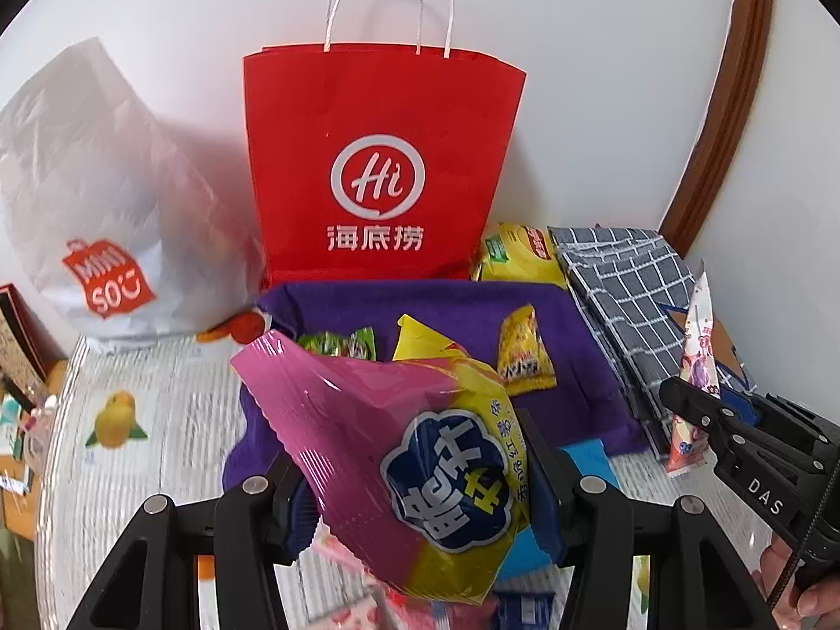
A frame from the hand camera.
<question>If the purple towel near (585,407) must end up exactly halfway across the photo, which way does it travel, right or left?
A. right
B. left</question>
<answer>B</answer>
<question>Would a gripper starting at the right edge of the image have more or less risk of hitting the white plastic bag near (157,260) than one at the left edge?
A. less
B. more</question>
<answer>A</answer>
